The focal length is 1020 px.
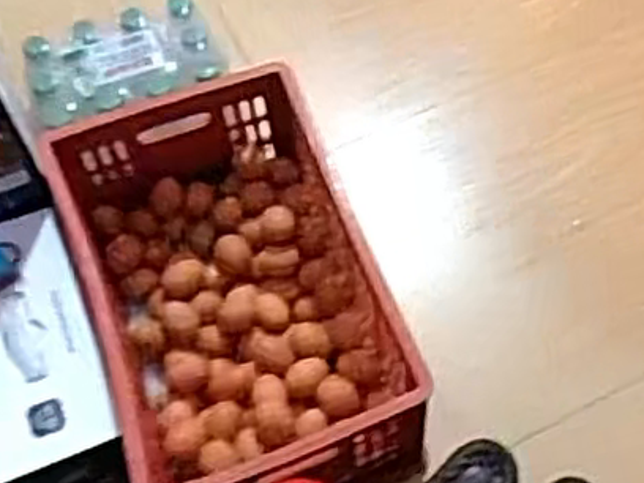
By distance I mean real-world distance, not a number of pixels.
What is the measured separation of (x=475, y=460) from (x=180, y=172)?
484 millimetres

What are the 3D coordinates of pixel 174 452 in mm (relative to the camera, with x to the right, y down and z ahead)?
(-155, 225, 1128)

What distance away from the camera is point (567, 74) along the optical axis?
1.35 metres

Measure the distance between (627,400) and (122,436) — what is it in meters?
0.58

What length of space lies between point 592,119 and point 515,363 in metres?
0.36

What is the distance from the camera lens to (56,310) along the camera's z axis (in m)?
1.07

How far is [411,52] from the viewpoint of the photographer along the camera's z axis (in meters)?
1.37

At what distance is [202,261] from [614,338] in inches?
20.44

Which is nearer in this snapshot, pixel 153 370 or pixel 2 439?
pixel 2 439

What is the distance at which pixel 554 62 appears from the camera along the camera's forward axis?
4.460 feet

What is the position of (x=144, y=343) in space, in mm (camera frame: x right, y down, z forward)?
(-200, 116, 1206)

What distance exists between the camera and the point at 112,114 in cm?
114.5

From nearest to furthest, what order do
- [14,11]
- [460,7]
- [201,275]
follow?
1. [201,275]
2. [460,7]
3. [14,11]

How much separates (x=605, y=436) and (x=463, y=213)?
332 millimetres

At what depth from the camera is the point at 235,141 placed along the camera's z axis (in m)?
1.23

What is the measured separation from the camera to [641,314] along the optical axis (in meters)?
1.25

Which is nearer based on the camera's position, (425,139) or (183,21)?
(183,21)

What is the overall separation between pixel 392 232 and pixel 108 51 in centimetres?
40.2

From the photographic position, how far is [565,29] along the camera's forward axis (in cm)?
137.2

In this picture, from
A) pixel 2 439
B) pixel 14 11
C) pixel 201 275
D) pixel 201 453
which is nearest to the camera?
pixel 2 439

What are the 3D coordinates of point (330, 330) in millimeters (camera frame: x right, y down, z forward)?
(12, 102, 1179)

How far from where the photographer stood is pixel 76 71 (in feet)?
3.90

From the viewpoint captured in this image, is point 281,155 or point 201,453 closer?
point 201,453
